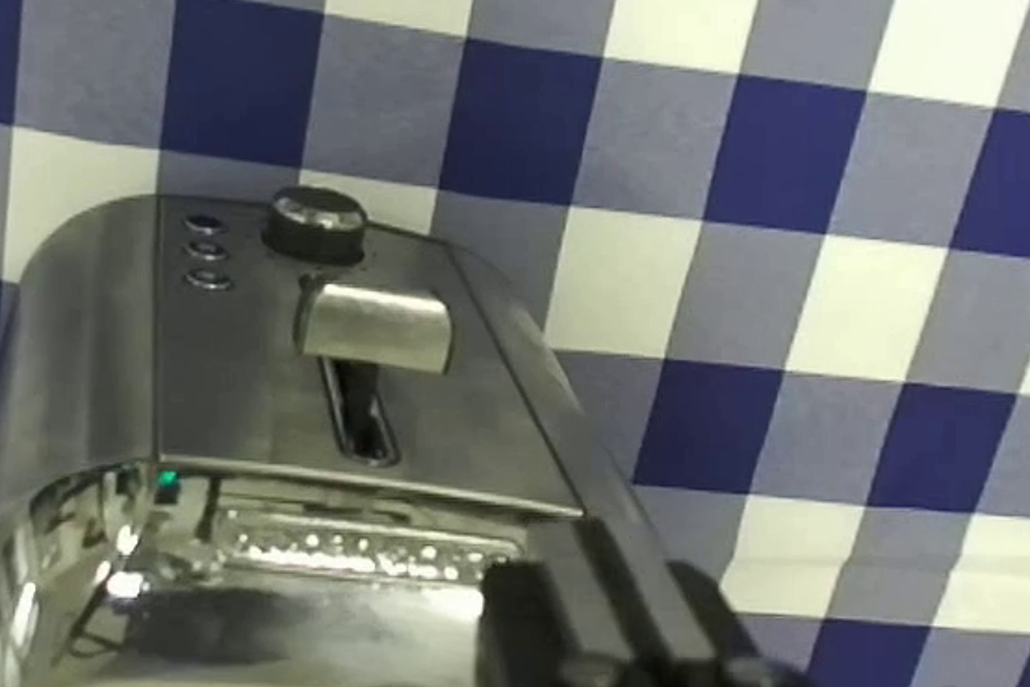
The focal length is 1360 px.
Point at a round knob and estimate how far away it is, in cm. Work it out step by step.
Pixel: (316, 227)
Opposite edges: (268, 218), (364, 234)
Span in pixels = √((364 − 268)² + (234 − 218)²) = 97 px
Real span ≈ 2.4 cm
Distance from the camera = focal length × real span / span in pixels = 1360 × 2.4 / 97 = 33.6 cm
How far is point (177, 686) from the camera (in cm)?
22.9
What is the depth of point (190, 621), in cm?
23.0
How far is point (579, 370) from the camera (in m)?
0.421
